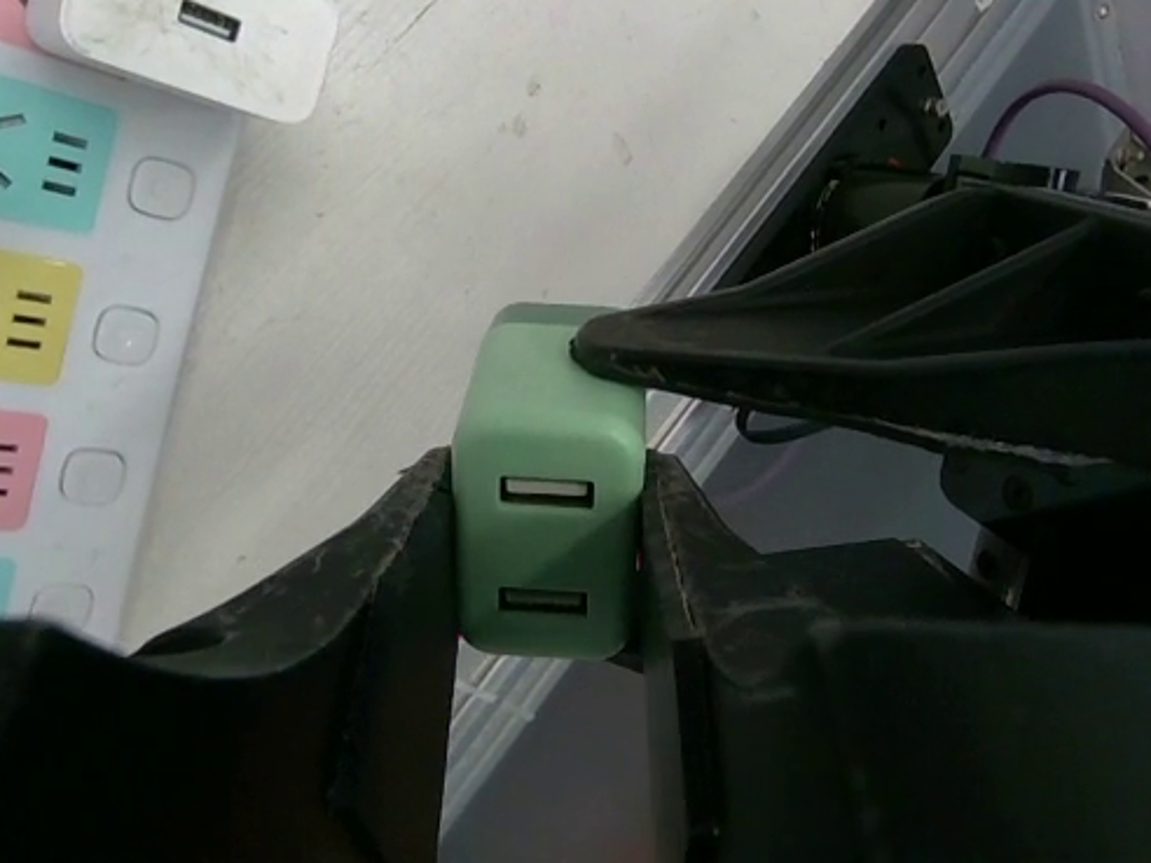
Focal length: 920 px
Operator: checking depth order, the green plug at (550, 440) or the white power strip at (47, 190) nearer the camera?
Robot: the green plug
Operator: The green plug at (550, 440): how long? Round it.
Robot: ~5 cm
